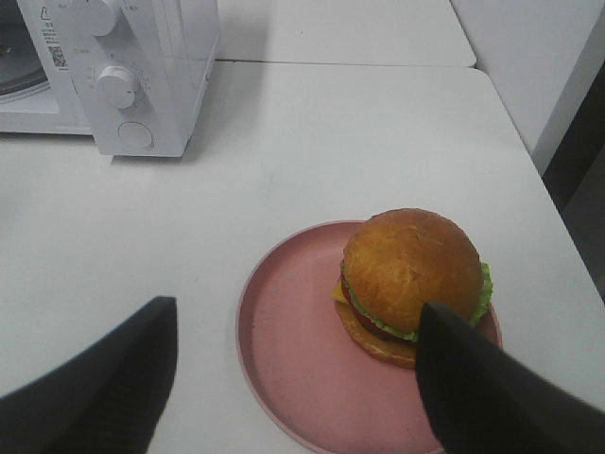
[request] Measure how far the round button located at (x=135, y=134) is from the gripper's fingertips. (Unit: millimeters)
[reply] Something like 436 millimeters.
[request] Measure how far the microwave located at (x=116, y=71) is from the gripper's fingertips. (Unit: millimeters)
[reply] Something like 398 millimeters.
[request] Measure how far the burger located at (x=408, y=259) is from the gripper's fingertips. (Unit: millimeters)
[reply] Something like 216 millimeters.
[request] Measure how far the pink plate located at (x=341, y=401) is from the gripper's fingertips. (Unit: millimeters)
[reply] Something like 252 millimeters.
